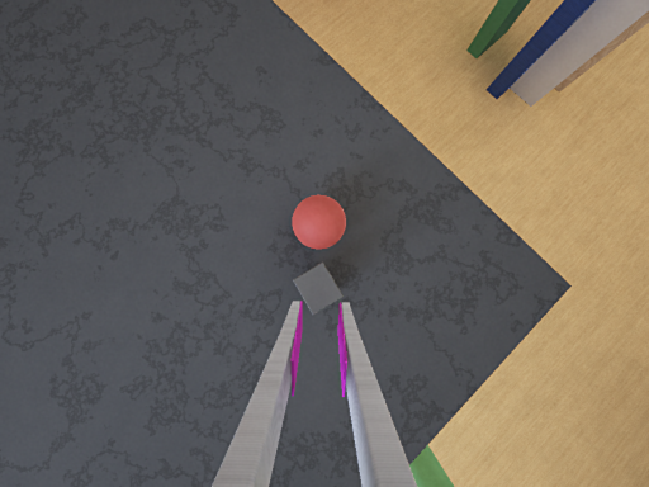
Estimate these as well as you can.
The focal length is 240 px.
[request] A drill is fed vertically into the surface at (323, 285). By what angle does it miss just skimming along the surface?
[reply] 90°.
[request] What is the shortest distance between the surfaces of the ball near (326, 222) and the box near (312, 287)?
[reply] 16mm.
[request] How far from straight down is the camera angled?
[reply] 8°.
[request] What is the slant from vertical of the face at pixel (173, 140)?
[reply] 90°.
